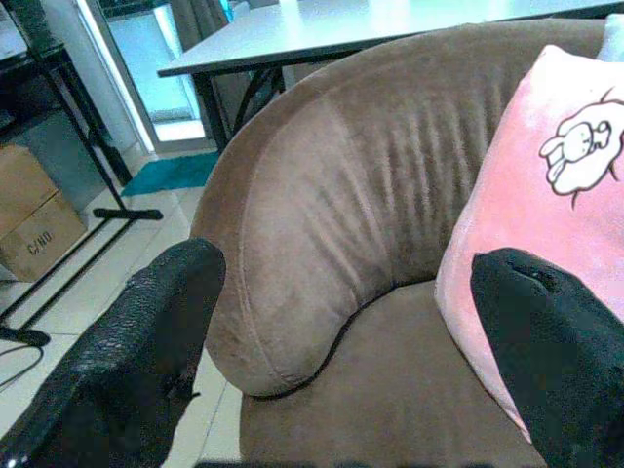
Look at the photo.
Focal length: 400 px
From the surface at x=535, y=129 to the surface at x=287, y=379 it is 42 cm.
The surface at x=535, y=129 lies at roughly 41 cm from the camera.
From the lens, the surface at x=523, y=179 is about 41 cm away.
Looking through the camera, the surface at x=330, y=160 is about 57 cm away.
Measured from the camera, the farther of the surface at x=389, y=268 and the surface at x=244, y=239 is the surface at x=389, y=268.
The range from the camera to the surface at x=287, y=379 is 53 cm.
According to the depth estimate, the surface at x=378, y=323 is 63 cm from the camera.
